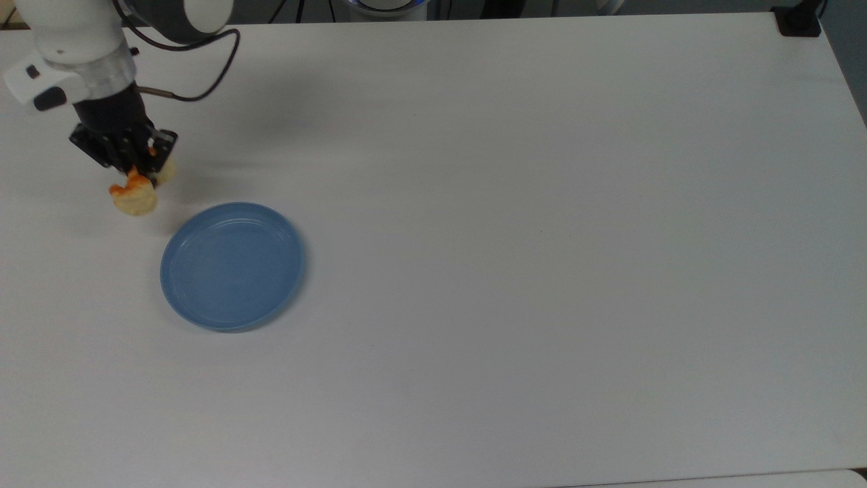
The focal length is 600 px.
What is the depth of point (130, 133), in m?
0.741
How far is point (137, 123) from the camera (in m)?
0.723
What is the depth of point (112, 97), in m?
0.688
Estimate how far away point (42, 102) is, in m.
0.635
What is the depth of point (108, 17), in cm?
62.5
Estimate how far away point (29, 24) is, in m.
0.593
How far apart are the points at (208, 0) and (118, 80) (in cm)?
15.0
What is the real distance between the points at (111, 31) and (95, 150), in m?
0.196
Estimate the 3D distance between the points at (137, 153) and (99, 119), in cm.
7.6
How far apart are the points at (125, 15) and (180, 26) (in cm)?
10.4
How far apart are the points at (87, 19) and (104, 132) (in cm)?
14.7
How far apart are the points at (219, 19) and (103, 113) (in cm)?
18.5
